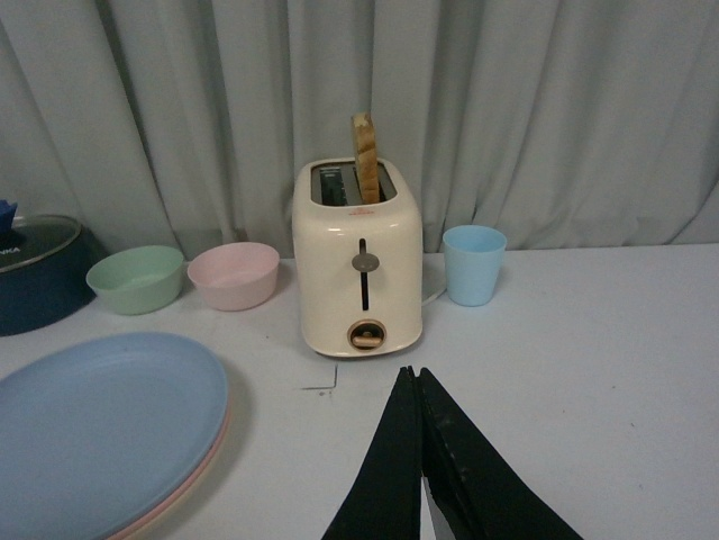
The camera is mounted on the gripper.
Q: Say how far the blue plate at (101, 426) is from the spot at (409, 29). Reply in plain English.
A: The distance of the blue plate at (101, 426) from the spot at (409, 29) is about 508 mm.
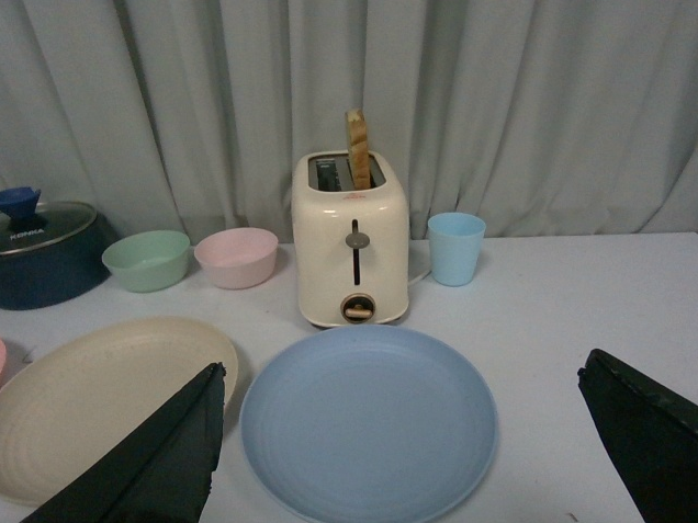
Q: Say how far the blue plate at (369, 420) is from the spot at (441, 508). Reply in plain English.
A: The distance of the blue plate at (369, 420) from the spot at (441, 508) is about 105 mm.
